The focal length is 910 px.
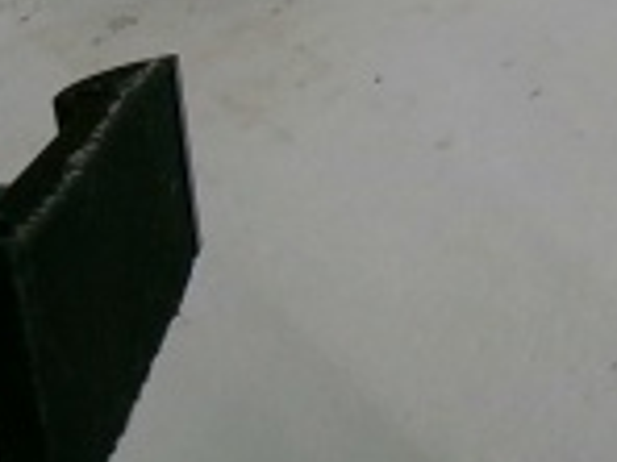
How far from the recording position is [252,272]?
213 mm

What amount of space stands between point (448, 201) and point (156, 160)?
124mm

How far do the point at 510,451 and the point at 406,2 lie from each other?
15.2cm

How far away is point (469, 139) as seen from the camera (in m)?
0.234

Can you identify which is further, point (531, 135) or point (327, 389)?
point (531, 135)

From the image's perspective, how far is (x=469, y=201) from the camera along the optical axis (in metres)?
0.221

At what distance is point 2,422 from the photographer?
8.1 cm

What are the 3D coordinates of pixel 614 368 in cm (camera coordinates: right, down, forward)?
(6.5, 2.9, 18.6)

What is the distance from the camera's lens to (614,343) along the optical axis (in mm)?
190

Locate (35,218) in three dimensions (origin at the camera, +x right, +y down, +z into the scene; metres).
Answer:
(-0.022, -0.001, 0.080)

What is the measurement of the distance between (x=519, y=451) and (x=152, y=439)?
0.072 m

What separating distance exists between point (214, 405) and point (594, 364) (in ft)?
0.259

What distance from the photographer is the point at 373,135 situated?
9.41 inches

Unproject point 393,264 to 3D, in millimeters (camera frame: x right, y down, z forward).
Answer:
(20, 8, 210)

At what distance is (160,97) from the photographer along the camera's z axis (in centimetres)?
11.4

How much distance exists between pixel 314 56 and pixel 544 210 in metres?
0.086

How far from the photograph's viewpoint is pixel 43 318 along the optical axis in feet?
0.262

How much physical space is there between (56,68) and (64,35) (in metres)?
0.015

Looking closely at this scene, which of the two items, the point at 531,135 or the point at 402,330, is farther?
the point at 531,135

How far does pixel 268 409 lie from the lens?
0.190 m
